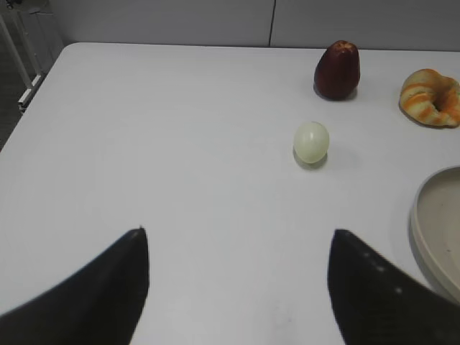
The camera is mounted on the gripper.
Where is the egg left-right relative to the gripper fingers, and how far? Use cm. Count right as positive.

+10.3

how much further forward from the gripper tips to the beige plate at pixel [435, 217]
Use cm.

26.7

how far left-right is the beige plate relative to the hand
Use cm. Use signs: + is right.

+23.7

if the hand moves 70 centimeters straight ahead, does it still fall short of the egg
(yes/no)

no

